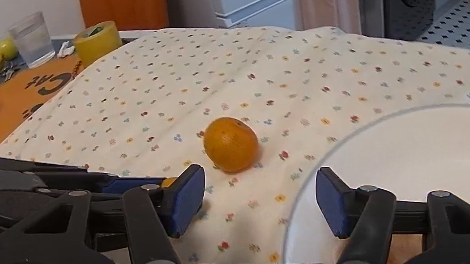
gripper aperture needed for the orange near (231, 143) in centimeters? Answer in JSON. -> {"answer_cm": 4.5}
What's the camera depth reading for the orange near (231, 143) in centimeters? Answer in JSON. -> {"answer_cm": 24.5}
